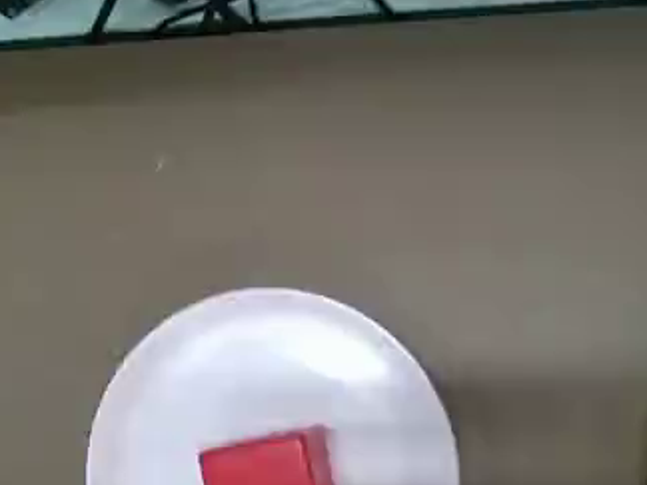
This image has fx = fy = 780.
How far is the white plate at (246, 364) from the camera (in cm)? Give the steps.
Physical size ≈ 18.5 cm
Edge pixels: (88, 481), (458, 481)
Apparent size = 458 − 88 = 370 px
Distance from the camera = focal length × physical size / apparent size = 780 × 18.5 / 370 = 39.0 cm
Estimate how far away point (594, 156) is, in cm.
37.4
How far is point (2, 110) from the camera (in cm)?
40.8
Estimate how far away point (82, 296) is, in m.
0.402
